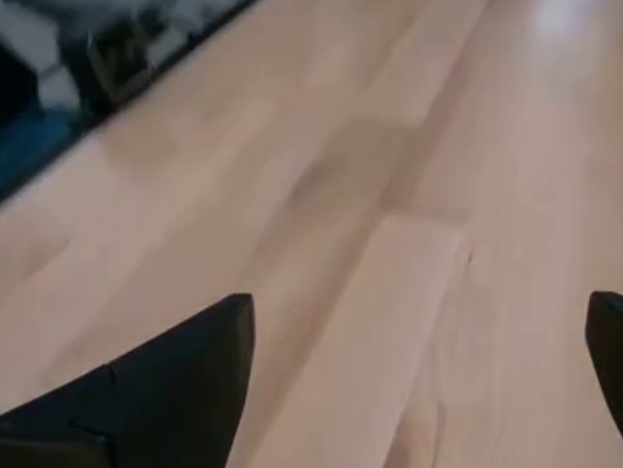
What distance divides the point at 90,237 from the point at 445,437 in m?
0.19

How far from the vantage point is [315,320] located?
0.23 metres

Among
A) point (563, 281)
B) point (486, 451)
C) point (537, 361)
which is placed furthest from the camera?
point (563, 281)

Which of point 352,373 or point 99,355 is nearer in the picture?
point 352,373

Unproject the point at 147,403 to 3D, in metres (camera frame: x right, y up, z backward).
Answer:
(-0.019, -0.020, -0.069)

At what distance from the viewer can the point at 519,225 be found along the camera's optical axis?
0.25 meters

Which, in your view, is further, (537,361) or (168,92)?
(168,92)

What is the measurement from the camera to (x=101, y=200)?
31.1cm

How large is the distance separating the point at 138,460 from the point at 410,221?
20.9 cm

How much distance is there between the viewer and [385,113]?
0.34m

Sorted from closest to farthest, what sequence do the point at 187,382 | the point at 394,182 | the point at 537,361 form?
the point at 187,382 < the point at 537,361 < the point at 394,182

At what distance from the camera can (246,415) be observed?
0.671 ft

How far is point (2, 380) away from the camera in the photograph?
0.766 ft

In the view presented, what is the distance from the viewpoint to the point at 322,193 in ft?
0.95

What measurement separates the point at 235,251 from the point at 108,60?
0.18 m

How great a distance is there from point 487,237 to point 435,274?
0.03 m

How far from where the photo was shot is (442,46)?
0.39m

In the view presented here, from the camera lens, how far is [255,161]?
318 mm

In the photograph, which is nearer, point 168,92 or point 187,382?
point 187,382

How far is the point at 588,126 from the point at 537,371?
0.17 m

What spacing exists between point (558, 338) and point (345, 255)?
0.10 metres

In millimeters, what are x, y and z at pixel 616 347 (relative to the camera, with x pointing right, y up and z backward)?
(51, -19, -91)

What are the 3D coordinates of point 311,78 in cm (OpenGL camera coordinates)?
(0.1, 10.3, -38.0)
